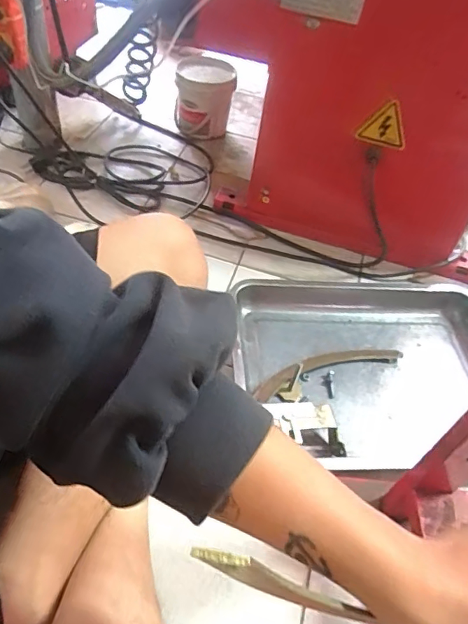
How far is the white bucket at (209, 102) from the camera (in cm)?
101.9
